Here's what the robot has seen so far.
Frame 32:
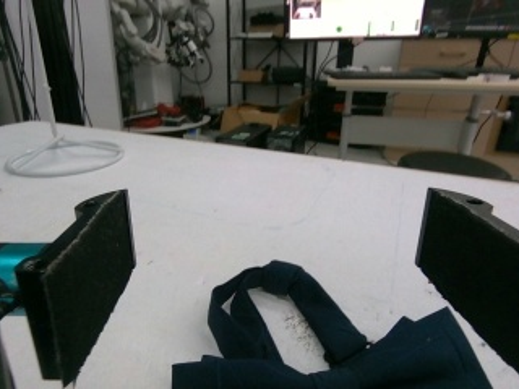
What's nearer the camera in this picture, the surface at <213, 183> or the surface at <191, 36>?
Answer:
the surface at <213, 183>
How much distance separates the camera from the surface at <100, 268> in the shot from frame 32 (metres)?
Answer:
0.08 meters
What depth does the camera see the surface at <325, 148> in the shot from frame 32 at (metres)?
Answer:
2.87 meters
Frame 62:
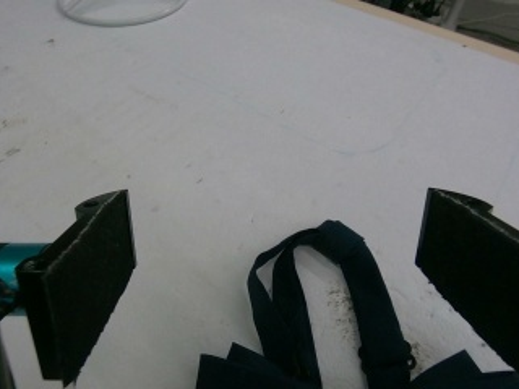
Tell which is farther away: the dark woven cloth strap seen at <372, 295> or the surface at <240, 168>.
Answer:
the surface at <240, 168>
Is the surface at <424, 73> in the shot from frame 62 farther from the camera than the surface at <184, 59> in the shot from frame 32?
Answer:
no
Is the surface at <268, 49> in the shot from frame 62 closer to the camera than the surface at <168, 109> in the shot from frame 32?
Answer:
yes
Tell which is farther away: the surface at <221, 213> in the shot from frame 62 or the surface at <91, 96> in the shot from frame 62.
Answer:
the surface at <91, 96> in the shot from frame 62
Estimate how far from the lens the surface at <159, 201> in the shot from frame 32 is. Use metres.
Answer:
0.32 meters
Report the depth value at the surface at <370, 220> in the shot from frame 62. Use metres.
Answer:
0.20 meters
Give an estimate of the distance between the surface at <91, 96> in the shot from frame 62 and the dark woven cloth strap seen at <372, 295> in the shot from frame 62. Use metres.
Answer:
0.24 meters
